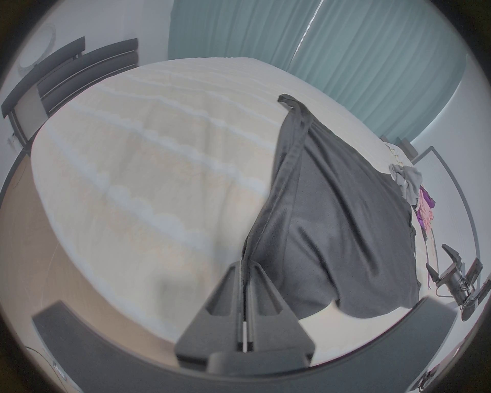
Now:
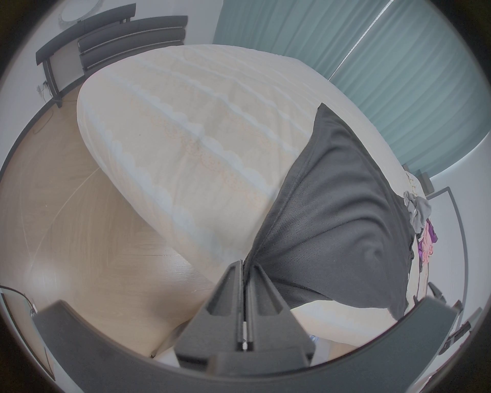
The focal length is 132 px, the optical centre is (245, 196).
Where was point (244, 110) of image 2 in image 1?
[161, 134]
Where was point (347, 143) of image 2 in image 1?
[308, 134]
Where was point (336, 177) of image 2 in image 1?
[295, 186]
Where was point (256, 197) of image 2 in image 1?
[168, 254]
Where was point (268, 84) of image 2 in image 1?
[204, 90]
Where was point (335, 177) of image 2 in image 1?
[293, 187]
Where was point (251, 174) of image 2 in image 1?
[160, 224]
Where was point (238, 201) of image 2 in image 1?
[146, 264]
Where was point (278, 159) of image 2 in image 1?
[200, 189]
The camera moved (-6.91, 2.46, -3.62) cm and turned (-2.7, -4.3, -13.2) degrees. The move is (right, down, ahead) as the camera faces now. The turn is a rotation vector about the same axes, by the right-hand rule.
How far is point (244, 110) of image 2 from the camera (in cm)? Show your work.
In image 1: (161, 134)
Lens distortion: too large to triangulate
Depth ≈ 17.2 cm
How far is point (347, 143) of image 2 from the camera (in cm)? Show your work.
In image 1: (308, 134)
Lens distortion: too large to triangulate
Depth ≈ 23.3 cm
